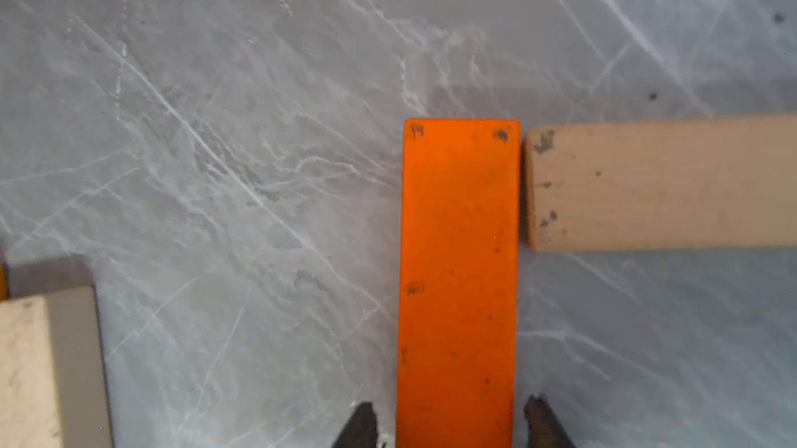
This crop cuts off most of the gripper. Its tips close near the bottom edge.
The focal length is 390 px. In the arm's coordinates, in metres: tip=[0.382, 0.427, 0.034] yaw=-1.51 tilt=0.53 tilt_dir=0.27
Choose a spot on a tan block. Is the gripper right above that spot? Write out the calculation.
Tan block: at (728, 179)
Spot straight below the gripper: (456, 424)
Error right in the picture ≈ 0.064 m
Error up in the picture ≈ 0.056 m
Picture right, in the arm's axes = (cos(yaw), sin(yaw)) = (cos(-1.51), sin(-1.51)) = (0.061, -0.998)
Picture up, in the arm's axes = (-sin(yaw), cos(yaw)) = (0.998, 0.061)
Move = error right × picture right + error up × picture up = 0.064 × (0.061, -0.998) + 0.056 × (0.998, 0.061) = (0.060, -0.060) m
New position = tip + move = (0.382, 0.427) + (0.060, -0.060) = (0.442, 0.367) m
Length of the move = √(0.060² + (-0.060)²) = 0.085 m
Lined up (within 0.02 m)? 0.085 ≥ 0.02, so no
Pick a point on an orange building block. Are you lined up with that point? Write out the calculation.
Orange building block: at (456, 285)
Spot straight below the gripper: (456, 424)
Error right in the picture ≈ -0.001 m
Error up in the picture ≈ 0.032 m
Picture right, in the arm's axes = (cos(yaw), sin(yaw)) = (cos(-1.51), sin(-1.51)) = (0.061, -0.998)
Picture up, in the arm's axes = (-sin(yaw), cos(yaw)) = (0.998, 0.061)
Move = error right × picture right + error up × picture up = -0.001 × (0.061, -0.998) + 0.032 × (0.998, 0.061) = (0.032, 0.003) m
New position = tip + move = (0.382, 0.427) + (0.032, 0.003) = (0.414, 0.430) m
Length of the move = √(0.032² + 0.003²) = 0.032 m
Lined up (within 0.02 m)? 0.032 ≥ 0.02, so no
